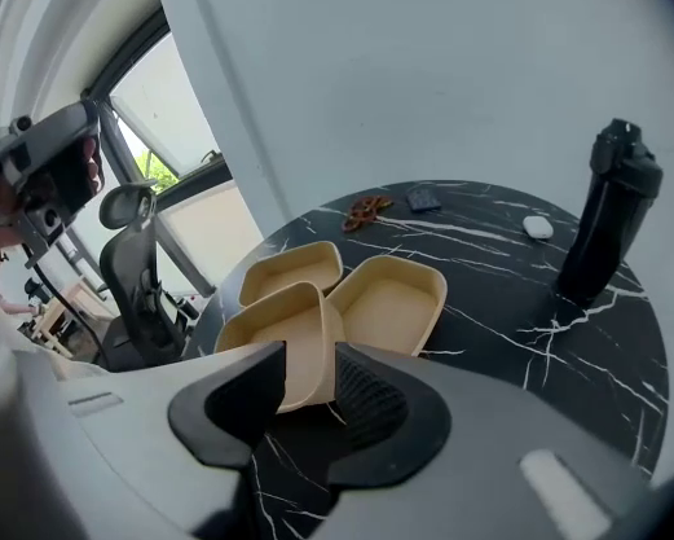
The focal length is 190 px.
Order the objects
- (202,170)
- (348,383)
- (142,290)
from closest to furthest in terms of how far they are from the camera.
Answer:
(348,383) → (142,290) → (202,170)

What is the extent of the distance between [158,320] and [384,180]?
1110mm

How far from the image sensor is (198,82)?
0.982 ft

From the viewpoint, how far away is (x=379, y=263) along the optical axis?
0.898 feet

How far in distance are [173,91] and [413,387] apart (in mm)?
1371

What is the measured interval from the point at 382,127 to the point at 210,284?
5.107ft

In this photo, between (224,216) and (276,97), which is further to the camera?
(224,216)

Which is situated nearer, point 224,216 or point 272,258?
point 272,258

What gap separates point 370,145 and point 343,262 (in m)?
0.37

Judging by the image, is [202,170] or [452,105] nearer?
[452,105]

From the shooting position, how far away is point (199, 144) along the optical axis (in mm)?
851

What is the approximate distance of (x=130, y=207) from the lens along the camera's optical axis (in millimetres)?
447

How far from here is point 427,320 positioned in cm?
23.1

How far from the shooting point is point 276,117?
1.406 feet

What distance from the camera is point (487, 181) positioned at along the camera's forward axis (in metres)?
0.50

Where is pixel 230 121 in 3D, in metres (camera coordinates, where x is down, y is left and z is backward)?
(-0.402, 0.280, -0.390)

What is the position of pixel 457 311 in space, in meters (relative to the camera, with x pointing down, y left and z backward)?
(0.054, -0.152, -0.233)

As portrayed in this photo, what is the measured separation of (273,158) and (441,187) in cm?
49.0

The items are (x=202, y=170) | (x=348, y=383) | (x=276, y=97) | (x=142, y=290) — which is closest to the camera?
(x=348, y=383)

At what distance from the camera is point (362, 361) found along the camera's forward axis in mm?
91

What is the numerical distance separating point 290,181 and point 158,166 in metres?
1.18

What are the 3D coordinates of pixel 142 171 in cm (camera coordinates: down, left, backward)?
(-61.1, 123.7, -79.3)

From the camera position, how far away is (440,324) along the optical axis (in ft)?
0.75
